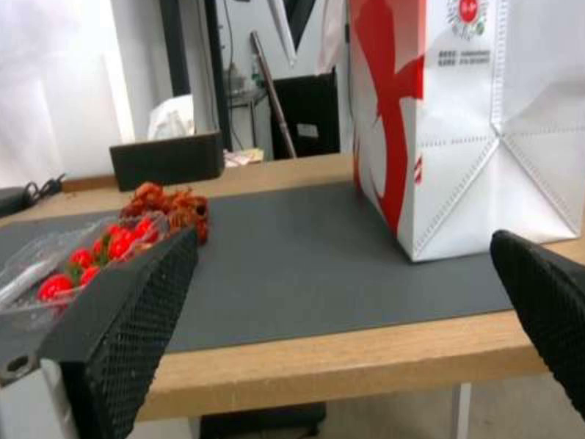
Input: How far is the surface at (500, 84) from the surface at (420, 164)?
Output: ~10.2 centimeters
Input: Looking at this photo, is the surface at (486, 329) farther from the camera than the surface at (120, 389)? True or false?
Output: true
Input: Work out how far the surface at (420, 164) is from the camera's viewpoint.
Output: ~36.1 centimeters
Input: Estimate depth: the surface at (500, 84).
Output: ~35.2 centimeters
Input: More than 4 centimeters between the camera and the surface at (118, 375)? True or false?
Output: true
Input: In three-dimensional space, how far apart are the surface at (213, 352) and the surface at (486, 329)?
Output: ~23.1 centimeters
